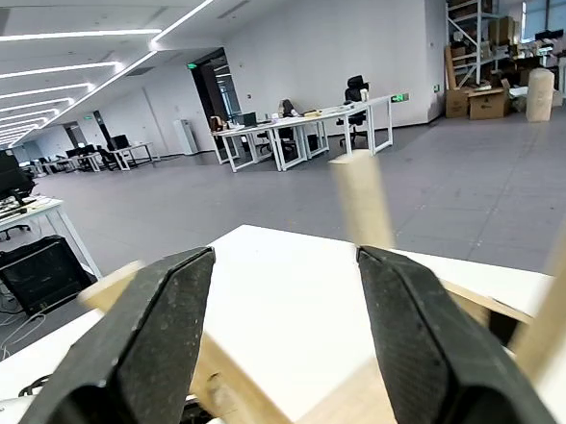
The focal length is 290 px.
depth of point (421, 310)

59 mm

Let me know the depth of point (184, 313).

74 mm

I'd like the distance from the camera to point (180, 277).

74 mm

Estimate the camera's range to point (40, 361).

478 mm

